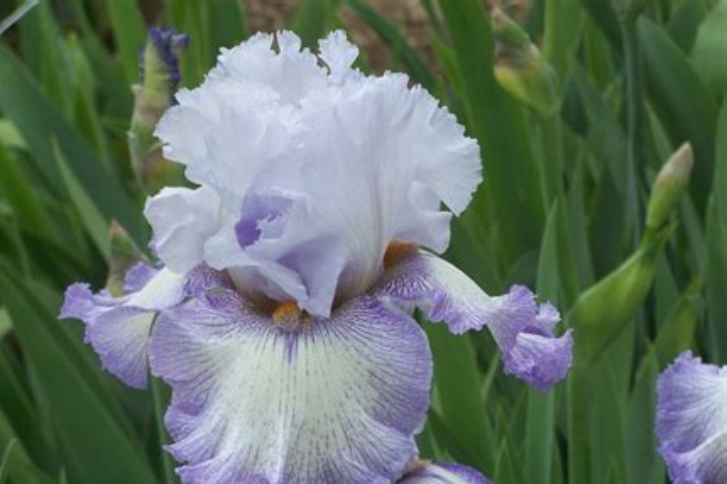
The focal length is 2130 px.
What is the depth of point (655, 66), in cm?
101.2
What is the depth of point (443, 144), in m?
0.63
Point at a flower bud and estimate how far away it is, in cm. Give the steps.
Pixel: (154, 104)
Edge pixels: (149, 190), (164, 29)
Apparent span = √((164 − 149)² + (190 − 29)²) = 162 px
Actual span ≈ 6.0 cm
Depth = focal length × actual span ÷ apparent span = 2130 × 6.0 ÷ 162 = 78.9 cm
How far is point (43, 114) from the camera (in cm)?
109.3
